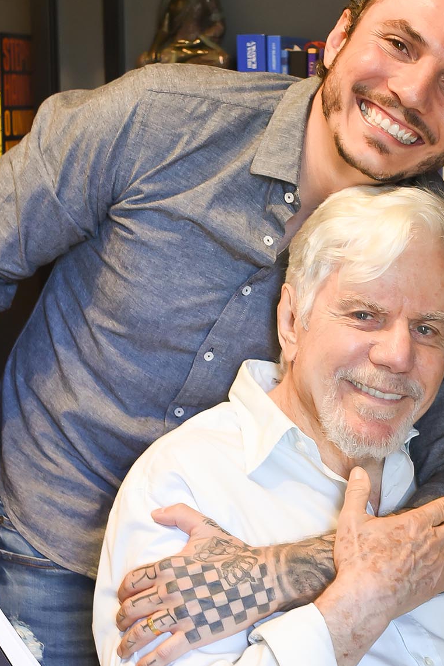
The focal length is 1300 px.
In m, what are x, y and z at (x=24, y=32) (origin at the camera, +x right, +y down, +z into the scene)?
(-0.37, -0.57, 2.54)

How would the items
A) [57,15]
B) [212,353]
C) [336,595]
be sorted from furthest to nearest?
1. [57,15]
2. [212,353]
3. [336,595]

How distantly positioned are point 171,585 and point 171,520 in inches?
3.7

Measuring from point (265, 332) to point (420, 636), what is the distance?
456mm

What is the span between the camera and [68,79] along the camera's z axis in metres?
2.54

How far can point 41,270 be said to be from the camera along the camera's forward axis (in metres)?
2.34

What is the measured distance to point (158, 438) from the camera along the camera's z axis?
1.70 metres

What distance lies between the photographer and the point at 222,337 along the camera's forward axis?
1726 millimetres

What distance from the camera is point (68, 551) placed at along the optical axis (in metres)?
1.80

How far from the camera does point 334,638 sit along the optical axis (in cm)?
134

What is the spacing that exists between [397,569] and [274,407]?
27 centimetres

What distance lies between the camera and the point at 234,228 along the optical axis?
1730mm

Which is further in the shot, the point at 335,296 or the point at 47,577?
the point at 47,577

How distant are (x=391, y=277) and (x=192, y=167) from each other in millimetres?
375

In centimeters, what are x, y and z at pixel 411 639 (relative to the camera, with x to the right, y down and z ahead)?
(23, 36, 152)

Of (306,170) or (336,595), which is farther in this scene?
(306,170)

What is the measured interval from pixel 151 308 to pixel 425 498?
442 mm

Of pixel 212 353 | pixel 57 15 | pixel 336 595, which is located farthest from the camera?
pixel 57 15

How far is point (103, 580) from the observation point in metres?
1.50

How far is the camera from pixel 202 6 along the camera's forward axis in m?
2.38

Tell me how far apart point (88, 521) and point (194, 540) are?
0.39 m

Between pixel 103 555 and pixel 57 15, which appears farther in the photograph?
pixel 57 15

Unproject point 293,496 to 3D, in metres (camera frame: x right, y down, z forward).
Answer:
(0.09, 0.20, 1.55)
